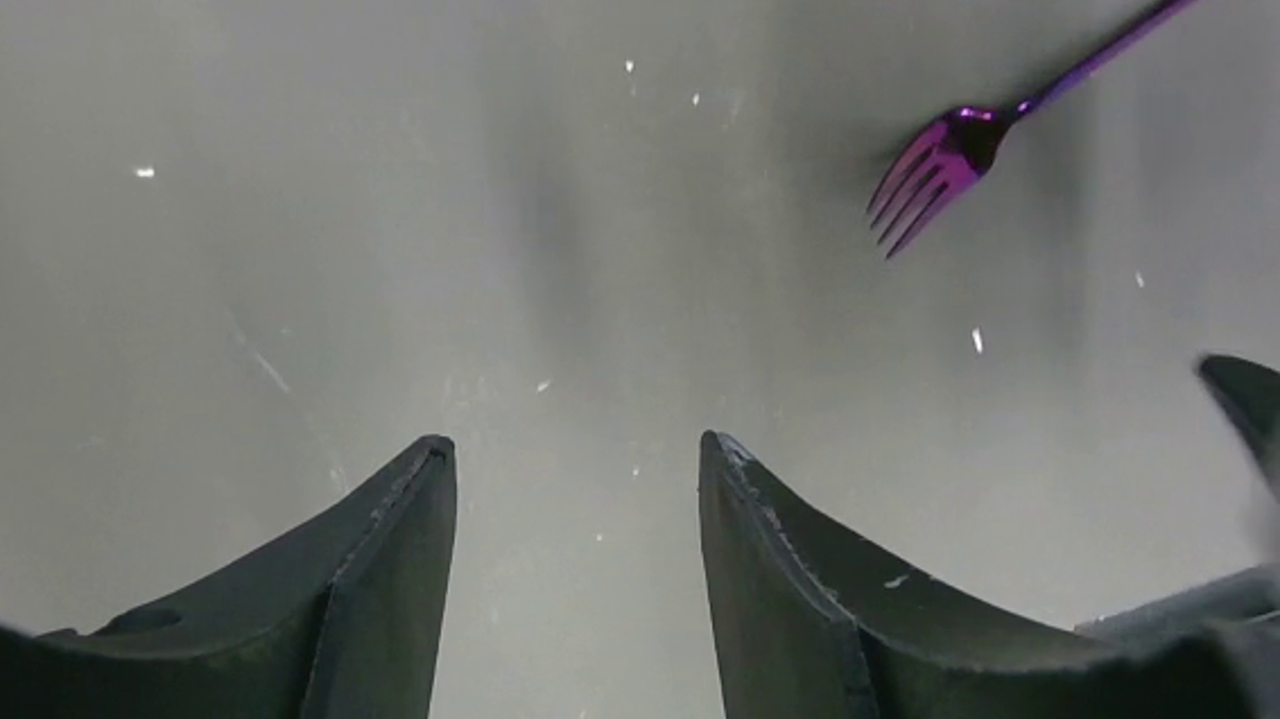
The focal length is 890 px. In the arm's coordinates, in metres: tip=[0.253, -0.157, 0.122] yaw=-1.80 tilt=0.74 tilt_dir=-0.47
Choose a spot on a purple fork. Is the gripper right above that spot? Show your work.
Purple fork: at (950, 154)
Going straight down, the gripper lands at: (497, 352)
Offset right in the picture ~ 0.138 m
Offset up in the picture ~ 0.056 m
Picture right, in the arm's axes = (cos(yaw), sin(yaw)) = (cos(-1.80), sin(-1.80)) = (-0.227, -0.974)
Picture up, in the arm's axes = (-sin(yaw), cos(yaw)) = (0.974, -0.227)
Move = offset right * picture right + offset up * picture up = 0.138 * (-0.227, -0.974) + 0.056 * (0.974, -0.227) = (0.023, -0.147) m
Target = tip + move = (0.253, -0.157) + (0.023, -0.147) = (0.276, -0.304) m
Distance to move = sqrt(0.023**2 + (-0.147)**2) = 0.149 m
Lined up (within 0.02 m)? 0.149 >= 0.02, so no
